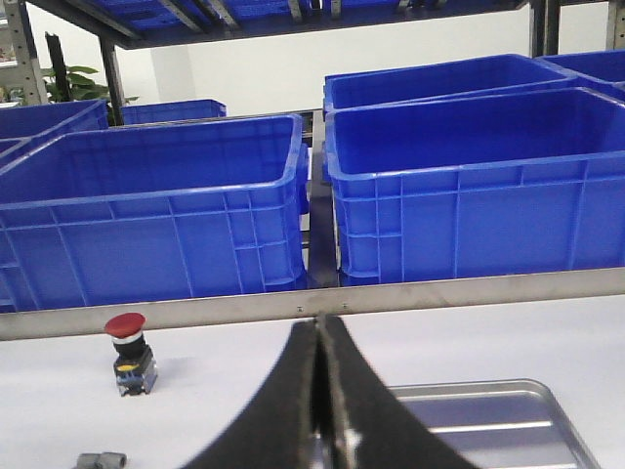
Input: If we only count the gripper's forward direction, how far is the red-capped push button near (127,324) from the fingertips? (in mm) Digits only.
Output: 308
Input: L/R offset to the red-capped push button near (127,324) from the tips? (in mm) Digits only. Use signs: + is right.
Output: -183
